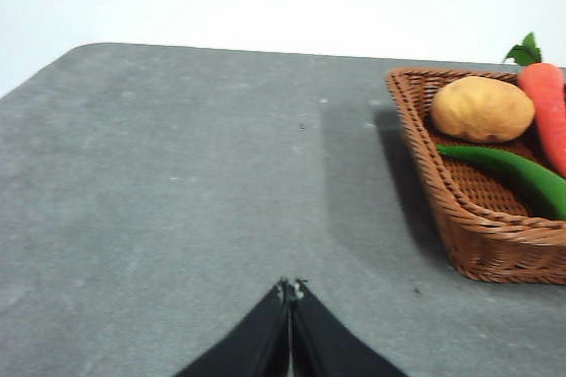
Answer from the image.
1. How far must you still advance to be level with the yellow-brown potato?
31.8 cm.
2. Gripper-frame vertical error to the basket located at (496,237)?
Down: 3.6 cm.
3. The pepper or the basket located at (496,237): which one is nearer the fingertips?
The basket.
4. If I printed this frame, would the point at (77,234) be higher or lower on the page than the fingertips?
Higher.
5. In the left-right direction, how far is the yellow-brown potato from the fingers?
Right: 17.9 cm.
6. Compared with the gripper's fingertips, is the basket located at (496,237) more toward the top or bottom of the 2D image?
Top.
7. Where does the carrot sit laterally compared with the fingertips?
Right: 24.1 cm.
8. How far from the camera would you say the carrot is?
42.7 cm.
